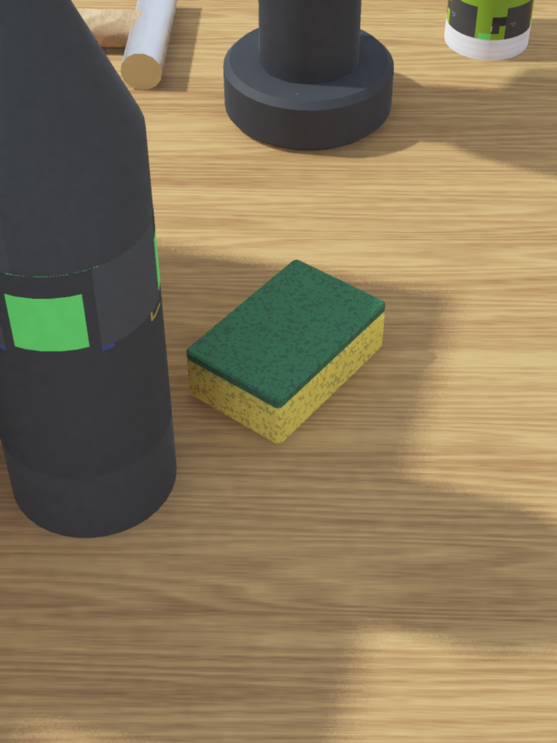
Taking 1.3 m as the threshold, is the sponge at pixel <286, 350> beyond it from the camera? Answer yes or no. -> No.
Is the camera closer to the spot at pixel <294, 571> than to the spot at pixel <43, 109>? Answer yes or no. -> No.
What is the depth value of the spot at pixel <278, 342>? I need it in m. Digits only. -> 0.60
